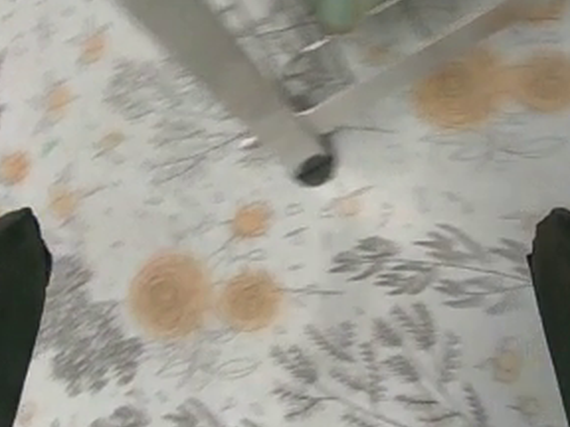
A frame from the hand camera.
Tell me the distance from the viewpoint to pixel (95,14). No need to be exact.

46 cm or so.

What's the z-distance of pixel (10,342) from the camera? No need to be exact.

Somewhere near 13 cm.

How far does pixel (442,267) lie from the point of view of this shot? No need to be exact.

Pixel (442,267) sits about 39 cm away.

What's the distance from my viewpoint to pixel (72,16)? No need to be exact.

That's 47 cm.

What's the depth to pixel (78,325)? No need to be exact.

43 cm, roughly.

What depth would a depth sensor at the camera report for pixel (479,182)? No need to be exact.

The depth is 39 cm.

